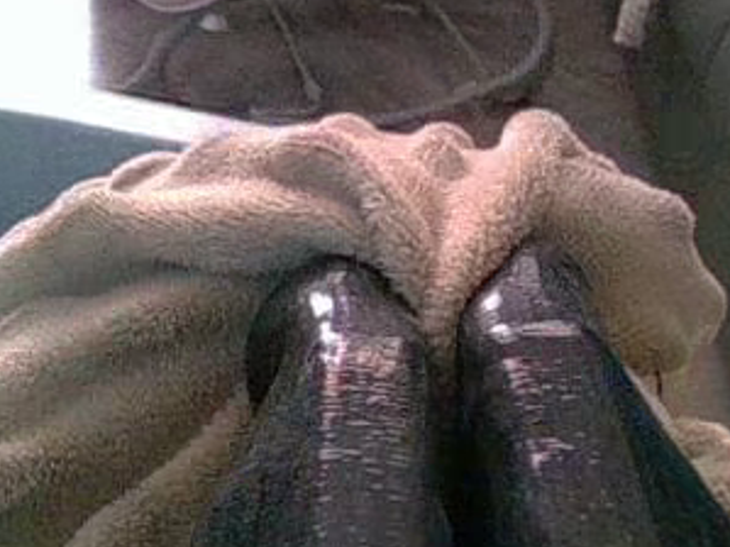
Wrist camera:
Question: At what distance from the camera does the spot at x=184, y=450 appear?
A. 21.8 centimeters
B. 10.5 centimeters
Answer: B

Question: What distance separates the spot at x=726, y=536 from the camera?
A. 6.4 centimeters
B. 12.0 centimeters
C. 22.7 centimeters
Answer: A

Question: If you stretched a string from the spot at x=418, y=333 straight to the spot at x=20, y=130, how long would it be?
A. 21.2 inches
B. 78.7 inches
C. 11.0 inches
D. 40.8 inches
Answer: C

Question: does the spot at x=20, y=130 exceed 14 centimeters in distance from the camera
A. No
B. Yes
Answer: B

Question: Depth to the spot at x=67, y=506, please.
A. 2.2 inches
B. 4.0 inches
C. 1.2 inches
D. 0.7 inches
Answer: B

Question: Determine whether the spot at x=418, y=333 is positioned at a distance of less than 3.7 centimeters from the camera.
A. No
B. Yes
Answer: A

